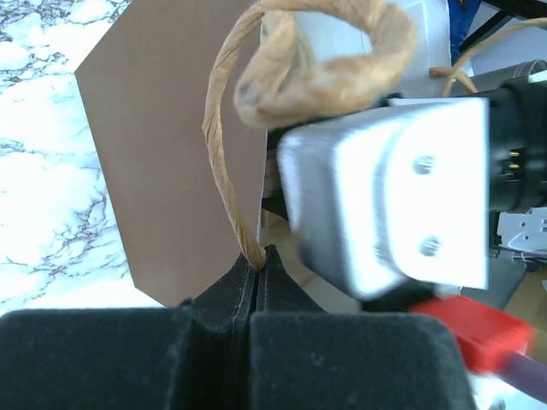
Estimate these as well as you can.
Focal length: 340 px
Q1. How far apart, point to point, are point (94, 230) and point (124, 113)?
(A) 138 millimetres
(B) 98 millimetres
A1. A

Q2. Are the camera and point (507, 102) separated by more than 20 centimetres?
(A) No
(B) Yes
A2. A

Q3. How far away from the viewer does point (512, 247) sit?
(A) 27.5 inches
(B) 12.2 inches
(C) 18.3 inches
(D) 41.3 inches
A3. C

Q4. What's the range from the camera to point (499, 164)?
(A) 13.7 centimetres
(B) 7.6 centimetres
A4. A

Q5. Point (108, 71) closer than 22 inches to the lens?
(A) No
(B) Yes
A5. B

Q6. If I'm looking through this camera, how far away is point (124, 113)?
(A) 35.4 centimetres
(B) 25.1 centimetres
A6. B

